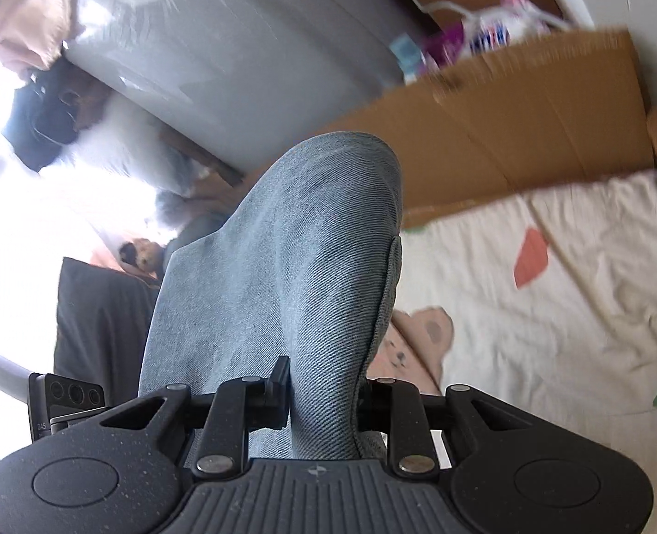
Can you tell me whether the dark cushion seen at (101, 321) or pixel (233, 116) is closer to the camera? Tell me briefly.
Answer: Pixel (233, 116), it seems.
So how far is pixel (597, 403) from the dark cushion seen at (101, 321)? Tell me briefly.
Answer: About 98.7 cm apart.
camera to pixel (446, 262) distance pls
Tell me briefly.
Answer: Close to 48.5 cm.
Which one is more in the foreground, pixel (597, 403) or pixel (344, 123)? Tell me briefly.
Answer: Going with pixel (597, 403).
